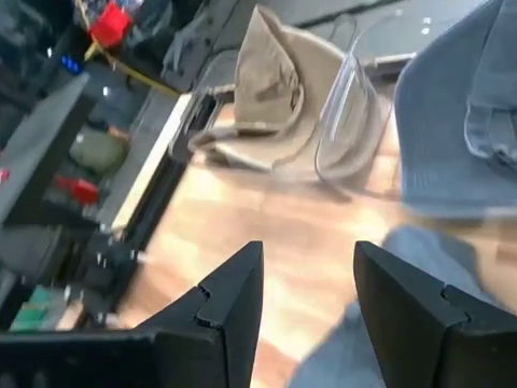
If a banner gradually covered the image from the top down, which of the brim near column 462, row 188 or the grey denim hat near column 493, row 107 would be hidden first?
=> the grey denim hat
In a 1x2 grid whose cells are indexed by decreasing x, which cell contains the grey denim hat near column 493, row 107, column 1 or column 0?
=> column 0
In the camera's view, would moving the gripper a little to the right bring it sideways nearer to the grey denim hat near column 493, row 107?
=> yes
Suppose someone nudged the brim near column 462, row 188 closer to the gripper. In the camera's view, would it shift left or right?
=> left
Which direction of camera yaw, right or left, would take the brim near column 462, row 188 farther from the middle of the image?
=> left
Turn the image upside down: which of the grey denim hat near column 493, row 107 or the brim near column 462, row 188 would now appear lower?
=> the grey denim hat
